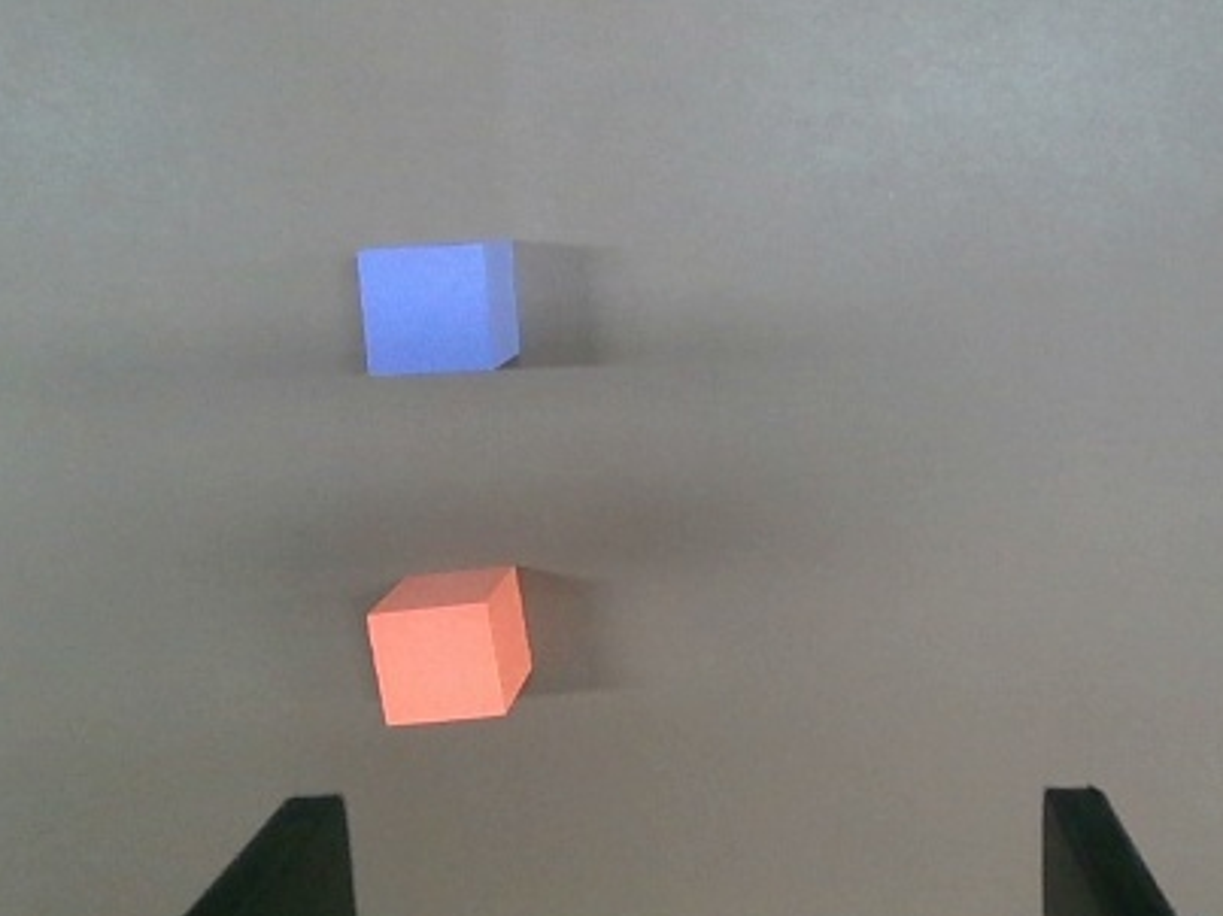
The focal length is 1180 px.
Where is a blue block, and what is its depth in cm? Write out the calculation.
Pixel: (441, 304)
Edges: (361, 313), (515, 305)
Size in the image = sqrt((515 - 361)**2 + (313 - 305)**2) = 154 px
True size ~ 7.2 cm
Depth = focal length * true size / size in the image = 1180 * 7.2 / 154 = 55.2 cm
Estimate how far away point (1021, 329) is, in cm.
61.3
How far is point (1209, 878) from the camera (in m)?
0.667
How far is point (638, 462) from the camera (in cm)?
63.3
